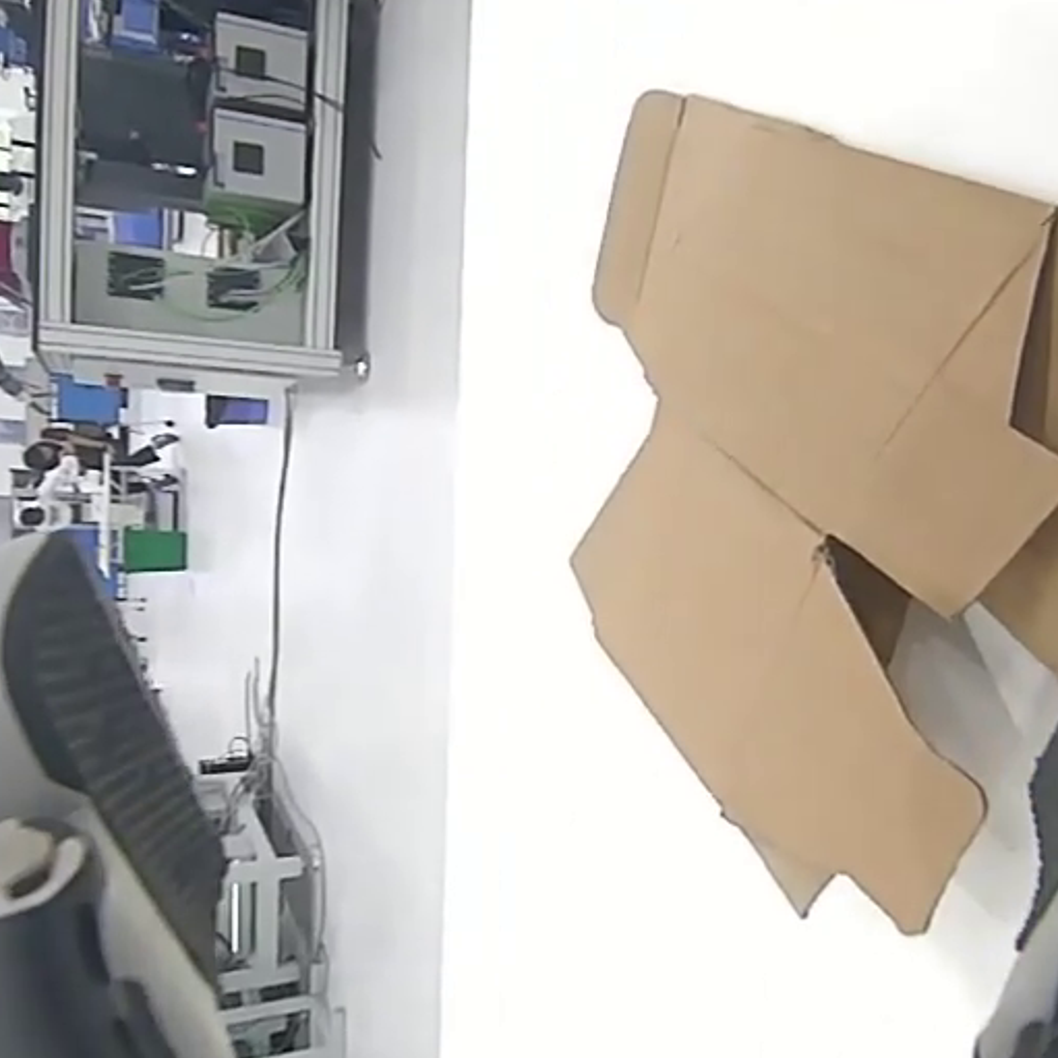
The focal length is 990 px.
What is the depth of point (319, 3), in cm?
285.1
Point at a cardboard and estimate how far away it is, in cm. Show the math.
Pixel: (912, 381)
Opposite edges: (769, 866), (989, 186)
Span in the image = sqrt((989 - 769)^2 + (866 - 186)^2) = 715 px
Real span ≈ 15.5 cm
Distance from the camera = focal length * real span / span in the image = 990 * 15.5 / 715 = 21.5 cm
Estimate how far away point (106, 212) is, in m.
3.032
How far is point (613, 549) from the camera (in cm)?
29.3
